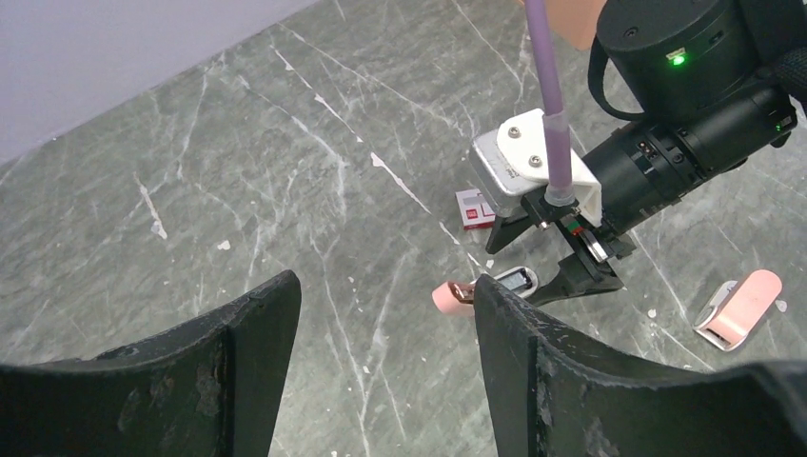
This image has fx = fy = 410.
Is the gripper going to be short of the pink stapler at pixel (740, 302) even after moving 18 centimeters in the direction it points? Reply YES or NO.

NO

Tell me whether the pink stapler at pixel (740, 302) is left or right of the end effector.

right

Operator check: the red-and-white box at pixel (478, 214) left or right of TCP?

right

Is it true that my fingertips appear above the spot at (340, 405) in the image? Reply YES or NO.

YES

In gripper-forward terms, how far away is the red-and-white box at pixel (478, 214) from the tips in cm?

17.8 centimeters

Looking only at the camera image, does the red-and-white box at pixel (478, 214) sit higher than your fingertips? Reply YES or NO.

YES

